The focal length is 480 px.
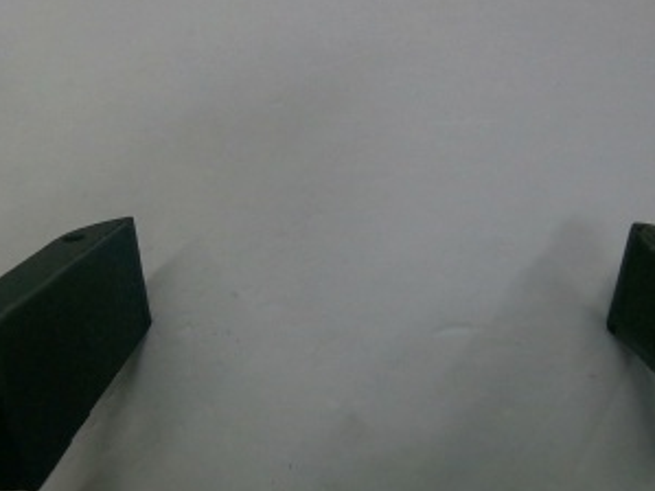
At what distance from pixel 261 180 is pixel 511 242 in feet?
0.190

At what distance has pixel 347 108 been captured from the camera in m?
0.119

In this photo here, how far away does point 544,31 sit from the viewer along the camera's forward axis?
129 mm

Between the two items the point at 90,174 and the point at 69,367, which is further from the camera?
the point at 90,174

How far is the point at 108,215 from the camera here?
107 mm

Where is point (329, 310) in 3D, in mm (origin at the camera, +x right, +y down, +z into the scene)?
(1, 13, 98)

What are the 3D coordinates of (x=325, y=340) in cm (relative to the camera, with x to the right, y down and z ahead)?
(0.0, 1.9, 9.5)

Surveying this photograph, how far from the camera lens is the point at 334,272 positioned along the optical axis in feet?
0.331

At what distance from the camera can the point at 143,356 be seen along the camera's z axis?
9.4 cm

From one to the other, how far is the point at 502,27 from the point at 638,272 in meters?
0.085

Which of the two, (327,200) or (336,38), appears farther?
(336,38)

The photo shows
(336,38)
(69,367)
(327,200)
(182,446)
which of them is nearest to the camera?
(69,367)

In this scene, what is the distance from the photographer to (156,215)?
0.352 ft

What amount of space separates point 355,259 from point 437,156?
0.109 feet

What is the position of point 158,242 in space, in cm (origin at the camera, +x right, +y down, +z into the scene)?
(-3.6, -0.1, 10.4)

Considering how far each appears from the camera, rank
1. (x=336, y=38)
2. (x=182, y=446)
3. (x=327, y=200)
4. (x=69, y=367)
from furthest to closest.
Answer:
(x=336, y=38)
(x=327, y=200)
(x=182, y=446)
(x=69, y=367)

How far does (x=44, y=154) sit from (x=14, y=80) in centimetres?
2.6

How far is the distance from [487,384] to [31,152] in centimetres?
11.4

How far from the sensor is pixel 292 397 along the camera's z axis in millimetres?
91

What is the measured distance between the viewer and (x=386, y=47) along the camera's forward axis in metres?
0.127

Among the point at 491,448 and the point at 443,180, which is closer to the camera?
the point at 491,448

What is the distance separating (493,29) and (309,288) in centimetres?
9.0

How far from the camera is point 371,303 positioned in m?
0.098
